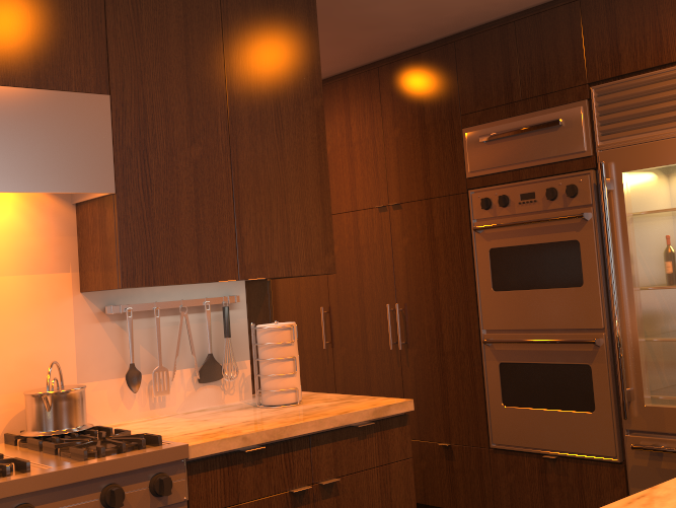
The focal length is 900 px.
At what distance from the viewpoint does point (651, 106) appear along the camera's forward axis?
378 centimetres

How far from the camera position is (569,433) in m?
4.16

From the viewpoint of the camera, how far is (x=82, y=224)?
3.08 meters

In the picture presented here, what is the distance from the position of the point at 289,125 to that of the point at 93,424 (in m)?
1.26

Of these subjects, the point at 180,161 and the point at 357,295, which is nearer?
the point at 180,161

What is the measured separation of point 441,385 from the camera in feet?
15.7

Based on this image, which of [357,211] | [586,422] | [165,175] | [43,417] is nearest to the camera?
[43,417]

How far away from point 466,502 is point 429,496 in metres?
0.27

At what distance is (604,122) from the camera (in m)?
3.96

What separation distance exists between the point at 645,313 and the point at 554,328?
478 mm

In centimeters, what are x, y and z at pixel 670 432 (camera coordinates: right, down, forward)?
(139, 75, 375)

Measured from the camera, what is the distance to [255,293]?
3725 mm

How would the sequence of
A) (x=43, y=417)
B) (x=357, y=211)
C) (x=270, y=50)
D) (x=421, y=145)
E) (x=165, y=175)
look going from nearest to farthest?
(x=43, y=417)
(x=165, y=175)
(x=270, y=50)
(x=421, y=145)
(x=357, y=211)

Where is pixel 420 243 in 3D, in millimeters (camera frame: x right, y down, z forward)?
(447, -56, 4877)

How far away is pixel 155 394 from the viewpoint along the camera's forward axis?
322 cm

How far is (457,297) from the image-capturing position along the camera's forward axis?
184 inches

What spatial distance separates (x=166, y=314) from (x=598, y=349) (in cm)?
194

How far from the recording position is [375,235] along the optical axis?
203 inches

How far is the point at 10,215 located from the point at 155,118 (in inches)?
22.3

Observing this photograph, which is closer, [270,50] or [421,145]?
[270,50]

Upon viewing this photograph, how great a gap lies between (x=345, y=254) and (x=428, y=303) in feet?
2.41

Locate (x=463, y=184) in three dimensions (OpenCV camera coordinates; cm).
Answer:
(65, -36, 462)

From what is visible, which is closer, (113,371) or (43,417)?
(43,417)
